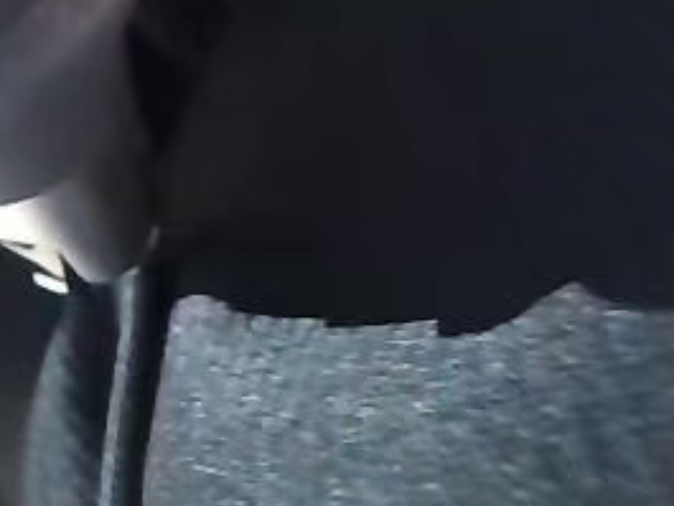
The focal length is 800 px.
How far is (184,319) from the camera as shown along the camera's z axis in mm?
85

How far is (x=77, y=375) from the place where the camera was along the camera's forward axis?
97 millimetres

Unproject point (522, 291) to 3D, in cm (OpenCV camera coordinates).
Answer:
(1.4, 0.3, 6.5)

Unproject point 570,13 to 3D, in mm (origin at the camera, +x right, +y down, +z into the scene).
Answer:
(18, -18, 64)

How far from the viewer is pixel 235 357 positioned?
8.0 centimetres

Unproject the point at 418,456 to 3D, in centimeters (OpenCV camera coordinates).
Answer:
(0.6, 1.6, 6.6)

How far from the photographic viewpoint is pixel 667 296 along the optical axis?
5.9 cm

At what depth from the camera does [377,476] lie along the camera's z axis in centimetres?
6.7

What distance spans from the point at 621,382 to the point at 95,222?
51mm

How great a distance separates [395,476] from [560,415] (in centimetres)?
1.4

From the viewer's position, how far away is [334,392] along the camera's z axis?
7.1 centimetres

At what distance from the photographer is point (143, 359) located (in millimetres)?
88

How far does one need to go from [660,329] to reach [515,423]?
12 millimetres

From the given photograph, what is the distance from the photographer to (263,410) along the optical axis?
76 mm

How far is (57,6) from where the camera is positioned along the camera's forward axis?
0.058 m

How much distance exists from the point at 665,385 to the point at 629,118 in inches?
0.74
